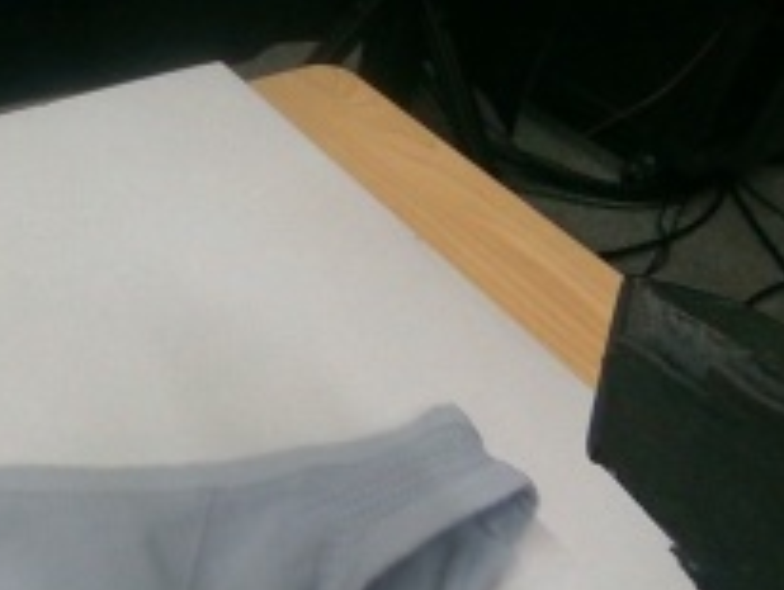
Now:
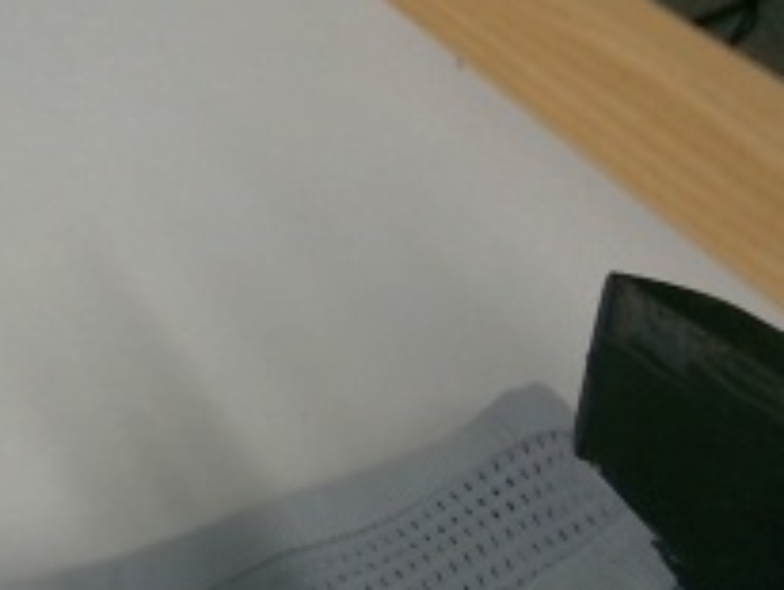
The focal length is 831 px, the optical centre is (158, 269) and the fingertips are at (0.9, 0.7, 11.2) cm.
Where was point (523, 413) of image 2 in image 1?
[434, 419]
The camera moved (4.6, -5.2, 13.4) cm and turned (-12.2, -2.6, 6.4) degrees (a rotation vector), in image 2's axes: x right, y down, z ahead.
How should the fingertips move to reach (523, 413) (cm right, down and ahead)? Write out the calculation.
In image 1: (434, 419)
Lens distortion: small
Without the rotation = (434, 419) rotated by (12.2, 2.6, -6.4) degrees = (478, 208)
Shift in y = 208 - 413 = -205 px
Pixels from centre = 208 - 269 = -61 px
Depth = (focal length · move down - pixels from centre · move ahead) / shift = (831 · (-5.2) - (-61) · 13.4) / (-205) = (-4321.2 - (-817.4)) / (-205) = -3503.8 / (-205) = 17.1 cm
Right of the camera = (x - centre x) · depth / focal length = (523 - 158) · 17.1 / 831 = 7.5 cm
Down from the camera = (y - centre y) · depth / focal length = (413 - 269) · 17.1 / 831 = 3.0 cm
Offset = (right, down, depth) - fingertips = (7.5, 3.0, 17.1) - (0.9, 0.7, 11.2) = (6.6, 2.3, 5.9) cm
Is that point where the fingertips would close? no
